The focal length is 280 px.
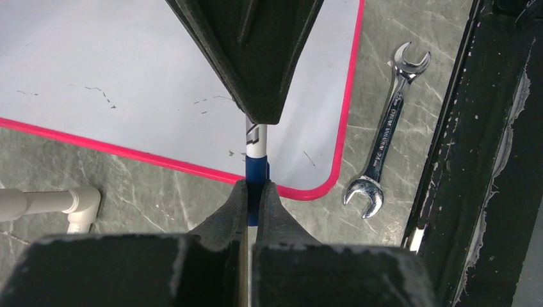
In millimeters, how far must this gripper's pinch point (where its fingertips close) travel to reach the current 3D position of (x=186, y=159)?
72

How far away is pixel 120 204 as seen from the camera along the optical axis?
1.311 ft

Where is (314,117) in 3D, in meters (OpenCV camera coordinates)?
(0.035, -0.030, 0.219)

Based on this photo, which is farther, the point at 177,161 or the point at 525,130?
the point at 525,130

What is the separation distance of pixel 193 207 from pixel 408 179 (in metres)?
0.282

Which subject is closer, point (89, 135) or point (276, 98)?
point (276, 98)

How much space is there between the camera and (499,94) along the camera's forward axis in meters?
0.326

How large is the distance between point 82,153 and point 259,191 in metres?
0.399

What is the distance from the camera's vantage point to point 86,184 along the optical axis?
0.411 metres

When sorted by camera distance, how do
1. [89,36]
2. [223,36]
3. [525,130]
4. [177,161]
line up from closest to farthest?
[223,36] → [177,161] → [89,36] → [525,130]

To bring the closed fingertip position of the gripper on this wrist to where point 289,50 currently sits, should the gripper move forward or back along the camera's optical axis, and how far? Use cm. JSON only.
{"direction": "back", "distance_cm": 4.1}

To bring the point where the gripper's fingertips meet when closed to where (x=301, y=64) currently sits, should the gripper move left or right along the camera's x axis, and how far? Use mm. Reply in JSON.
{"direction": "right", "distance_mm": 35}

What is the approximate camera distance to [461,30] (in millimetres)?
340

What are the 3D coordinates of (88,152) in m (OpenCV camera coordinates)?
(-0.275, -0.004, 0.414)

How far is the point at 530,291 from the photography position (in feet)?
1.007

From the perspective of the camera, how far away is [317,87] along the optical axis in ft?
0.785

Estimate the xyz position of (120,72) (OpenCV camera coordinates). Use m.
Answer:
(-0.136, -0.075, 0.248)

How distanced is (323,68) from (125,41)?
19.8 cm

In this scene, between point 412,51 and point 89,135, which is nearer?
point 89,135

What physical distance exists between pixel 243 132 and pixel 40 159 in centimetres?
40.4

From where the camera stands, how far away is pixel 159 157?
19.7cm

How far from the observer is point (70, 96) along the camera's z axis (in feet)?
0.756

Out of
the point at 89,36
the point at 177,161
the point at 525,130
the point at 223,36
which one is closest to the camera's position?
the point at 223,36

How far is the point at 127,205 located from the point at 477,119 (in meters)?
0.476

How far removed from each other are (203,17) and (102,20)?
0.928ft

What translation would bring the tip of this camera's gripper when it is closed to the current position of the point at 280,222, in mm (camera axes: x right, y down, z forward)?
(9, 5, -58)

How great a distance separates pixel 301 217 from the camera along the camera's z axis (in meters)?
0.358
